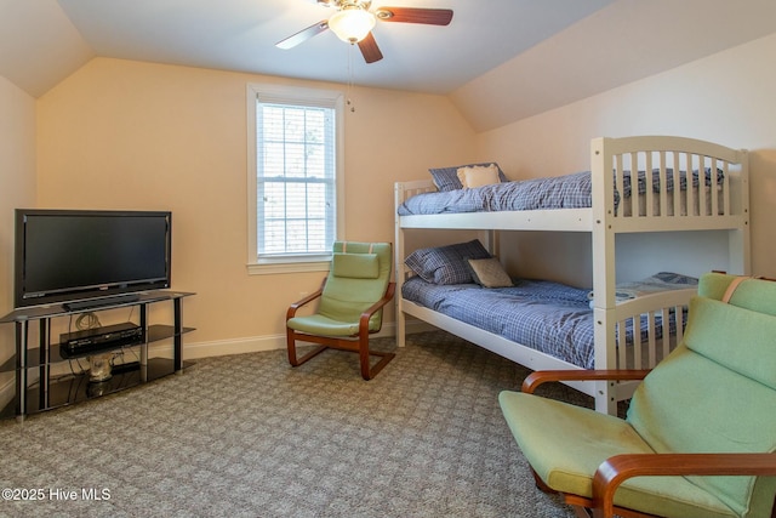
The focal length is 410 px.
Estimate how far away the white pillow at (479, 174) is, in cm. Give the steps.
Opposite edges: (457, 177), (499, 172)
Physical span ≈ 38.2 cm
Apparent span = √((499 − 457)² + (177 − 172)²) = 42 px
Depth = focal length × physical span ÷ apparent span = 410 × 38.2 ÷ 42 = 372.9 cm
